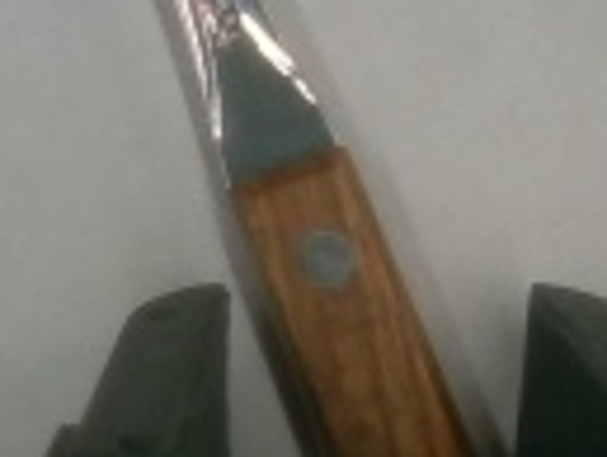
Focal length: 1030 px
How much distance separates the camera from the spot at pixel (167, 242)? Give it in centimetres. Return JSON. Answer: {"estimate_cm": 11}
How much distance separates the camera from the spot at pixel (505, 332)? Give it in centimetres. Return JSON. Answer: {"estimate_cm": 11}
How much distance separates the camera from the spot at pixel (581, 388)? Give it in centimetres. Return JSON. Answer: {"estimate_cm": 8}
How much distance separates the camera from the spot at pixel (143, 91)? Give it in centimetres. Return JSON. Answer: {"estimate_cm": 11}
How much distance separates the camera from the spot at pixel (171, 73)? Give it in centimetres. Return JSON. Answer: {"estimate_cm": 11}
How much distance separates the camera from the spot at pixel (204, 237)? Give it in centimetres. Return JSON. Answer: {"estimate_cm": 11}
